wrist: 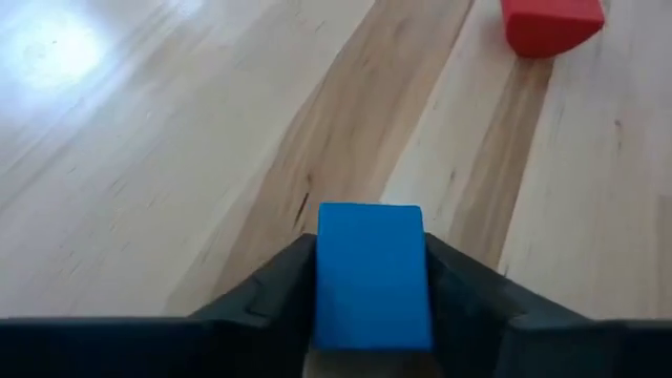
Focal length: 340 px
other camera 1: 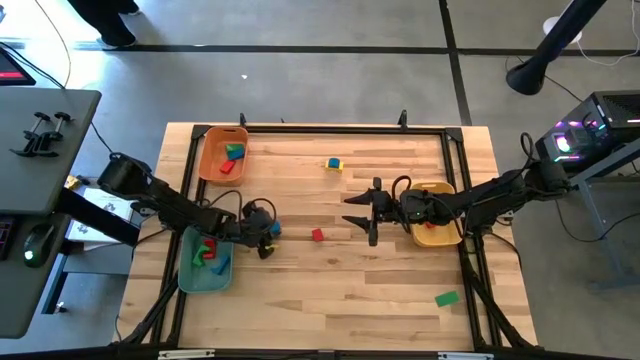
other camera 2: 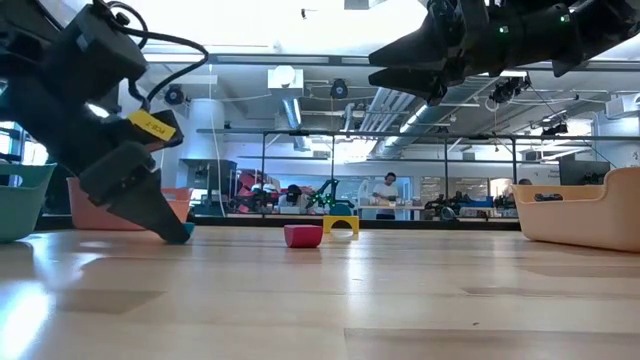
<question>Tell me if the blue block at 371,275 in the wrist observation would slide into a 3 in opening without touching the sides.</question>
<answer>Yes</answer>
